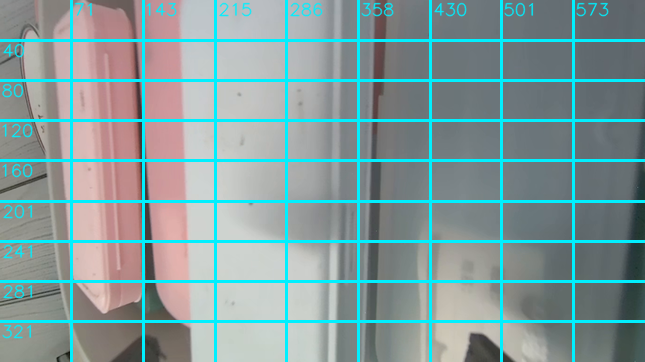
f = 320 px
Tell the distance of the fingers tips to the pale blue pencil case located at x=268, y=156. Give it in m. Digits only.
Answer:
0.058
